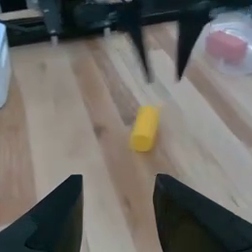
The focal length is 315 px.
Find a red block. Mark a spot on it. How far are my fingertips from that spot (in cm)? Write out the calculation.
Where the fingertips would meet: pixel (120, 189), depth ≈ 10.9 cm
Red block: pixel (227, 44), depth ≈ 48.8 cm
Ahead = object depth − fingertip depth = 48.8 − 10.9 = 37.9 cm
Right of the fingertips ≈ 20.3 cm
Down from the fingertips ≈ -16.2 cm
Total distance = √(ahead² + right² + down²) = √(37.9² + 20.3² + (-16.2)²) = 45.9 cm
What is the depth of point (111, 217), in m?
0.33
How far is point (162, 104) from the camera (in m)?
0.47
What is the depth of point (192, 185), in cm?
35.6
